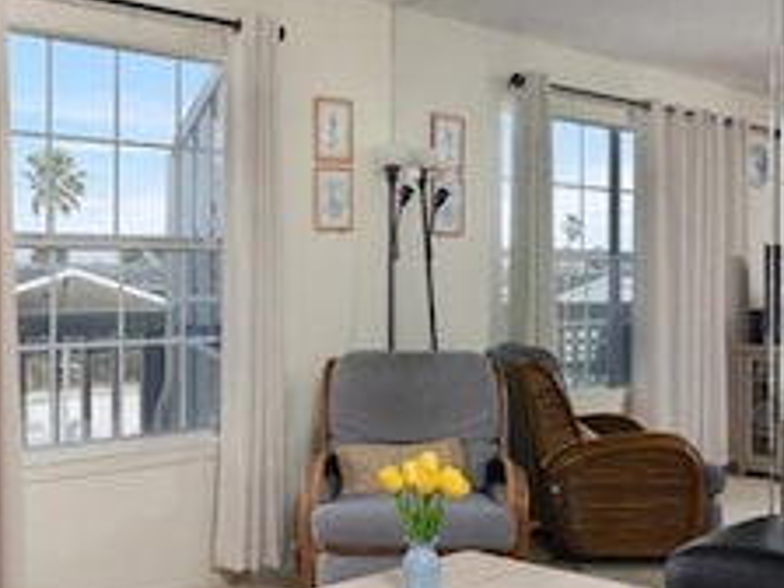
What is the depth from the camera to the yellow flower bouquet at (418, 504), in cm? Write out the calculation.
Edges: (398, 460), (437, 542)
Real span across the line of sight ≈ 22.1 cm
Apparent span = √((437 - 398)² + (542 - 460)²) = 91 px
Focal length ≈ 1100 px
Distance = focal length × real span / apparent span = 1100 × 22.1 / 91 = 267.1 cm
